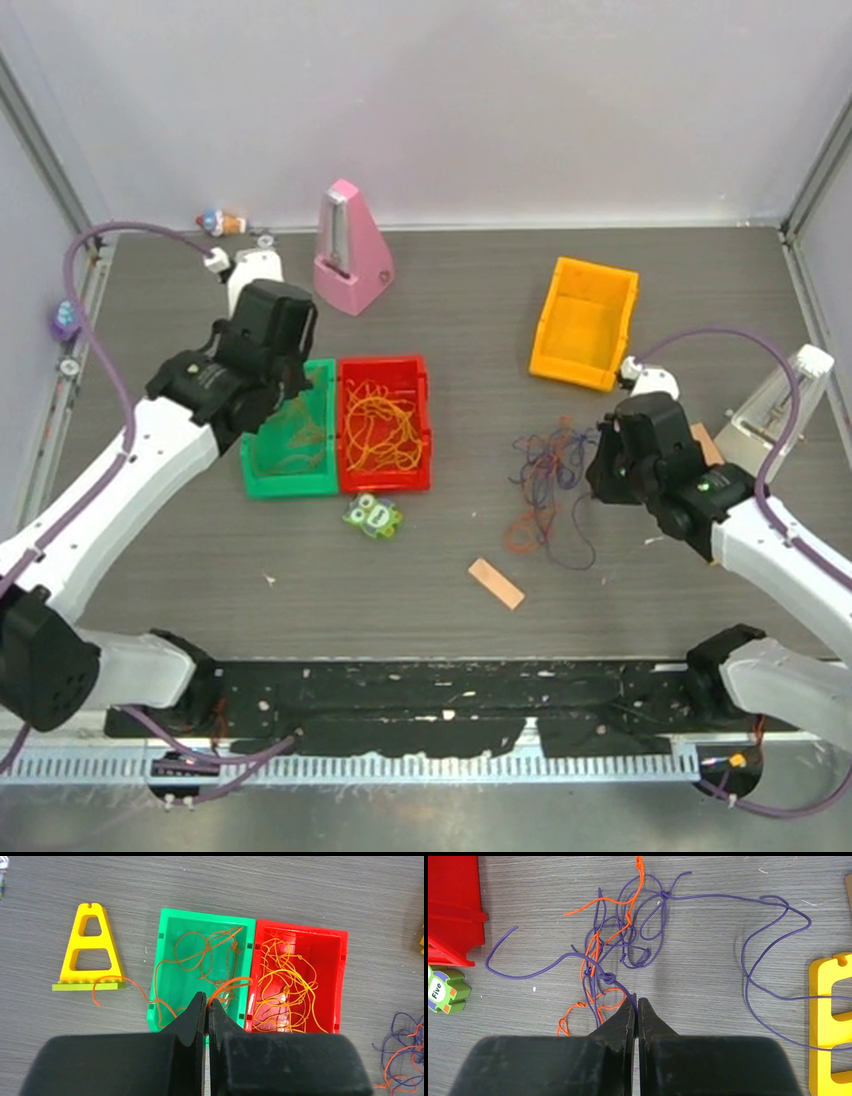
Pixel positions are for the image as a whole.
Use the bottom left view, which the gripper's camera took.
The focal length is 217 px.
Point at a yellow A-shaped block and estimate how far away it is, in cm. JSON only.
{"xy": [91, 948], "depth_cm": 32.9}
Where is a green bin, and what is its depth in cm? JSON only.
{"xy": [205, 915], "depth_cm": 27.0}
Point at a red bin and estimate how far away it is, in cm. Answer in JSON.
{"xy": [300, 931], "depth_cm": 27.2}
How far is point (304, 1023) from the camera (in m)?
0.32
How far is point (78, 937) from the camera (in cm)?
32.9
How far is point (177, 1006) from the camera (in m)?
0.34
